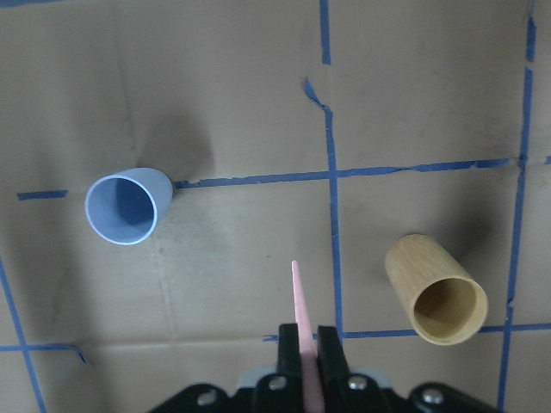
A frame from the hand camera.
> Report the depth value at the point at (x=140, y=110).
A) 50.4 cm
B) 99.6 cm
A)
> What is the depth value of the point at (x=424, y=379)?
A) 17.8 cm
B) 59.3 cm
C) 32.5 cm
B)
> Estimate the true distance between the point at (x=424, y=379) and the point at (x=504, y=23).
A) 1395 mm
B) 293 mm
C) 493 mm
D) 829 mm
C)
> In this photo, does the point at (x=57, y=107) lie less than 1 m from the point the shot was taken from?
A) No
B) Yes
B)
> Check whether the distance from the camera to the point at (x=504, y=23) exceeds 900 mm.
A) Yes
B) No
B)
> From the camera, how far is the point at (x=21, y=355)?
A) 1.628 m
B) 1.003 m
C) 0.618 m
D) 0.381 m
C)
